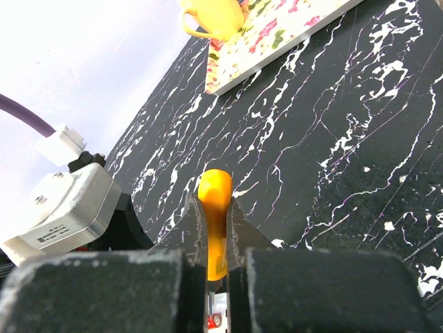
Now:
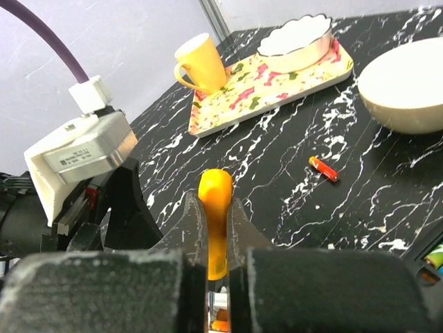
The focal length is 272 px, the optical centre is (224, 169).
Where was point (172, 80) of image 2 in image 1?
[189, 33]
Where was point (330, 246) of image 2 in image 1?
[386, 226]
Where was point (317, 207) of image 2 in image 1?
[366, 169]
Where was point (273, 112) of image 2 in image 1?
[301, 46]
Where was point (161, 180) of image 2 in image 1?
[183, 151]
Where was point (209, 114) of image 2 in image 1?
[227, 64]
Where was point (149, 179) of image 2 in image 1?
[171, 152]
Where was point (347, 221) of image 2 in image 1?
[412, 188]
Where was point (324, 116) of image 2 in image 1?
[371, 36]
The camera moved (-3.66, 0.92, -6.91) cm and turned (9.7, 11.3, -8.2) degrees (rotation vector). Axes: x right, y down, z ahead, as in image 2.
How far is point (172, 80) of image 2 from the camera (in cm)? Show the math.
Same point in image 1: (189, 33)
Lens distortion: small
Corrected for the turn = (189, 33) rotated by (-9.7, -11.3, 8.2) degrees = (153, 75)
Parallax in x = 153 - 172 = -19 px
Pixels from centre = 153 - 224 = -71 px
Depth = (focal length * move right - pixels from centre * move ahead) / parallax = (272 * (-3.66) - (-71) * (-6.91)) / (-19) = (-995.52 - 490.61) / (-19) = -1486.13 / (-19) = 78.2 cm
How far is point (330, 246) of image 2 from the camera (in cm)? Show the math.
Same point in image 1: (386, 226)
Lens distortion: small
Corrected for the turn = (386, 226) rotated by (-9.7, -11.3, 8.2) degrees = (315, 287)
Parallax in y = 287 - 246 = 41 px
Pixels from centre = 287 - 169 = 118 px
Depth = (focal length * move down - pixels from centre * move ahead) / parallax = (272 * 0.92 - 118 * (-6.91)) / 41 = (250.24 - (-815.38)) / 41 = 1065.62 / 41 = 26.0 cm
